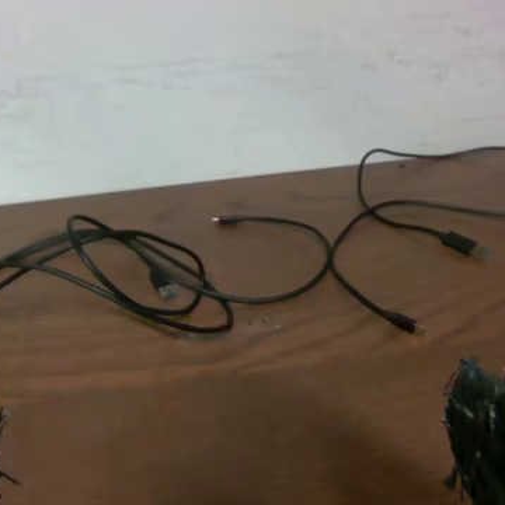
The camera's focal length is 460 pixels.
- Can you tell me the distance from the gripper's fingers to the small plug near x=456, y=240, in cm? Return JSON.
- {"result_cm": 41.6}
